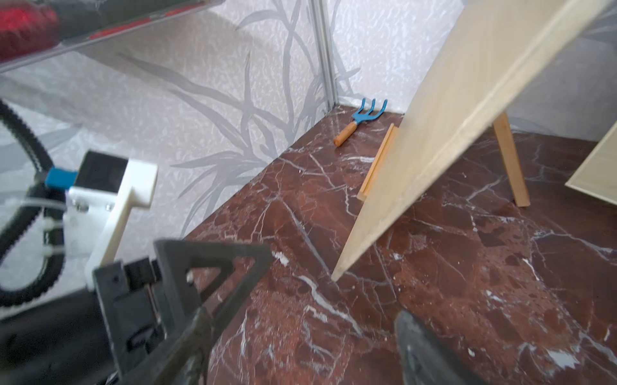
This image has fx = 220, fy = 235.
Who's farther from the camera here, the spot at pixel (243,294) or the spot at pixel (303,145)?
spot at pixel (303,145)
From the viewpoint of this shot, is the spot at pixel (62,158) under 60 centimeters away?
Yep.
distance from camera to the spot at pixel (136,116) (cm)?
40
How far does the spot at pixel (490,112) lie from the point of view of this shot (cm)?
8
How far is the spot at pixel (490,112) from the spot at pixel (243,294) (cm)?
16
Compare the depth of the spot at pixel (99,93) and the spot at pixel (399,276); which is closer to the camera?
spot at pixel (399,276)
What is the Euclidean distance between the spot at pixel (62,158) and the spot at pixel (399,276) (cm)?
56
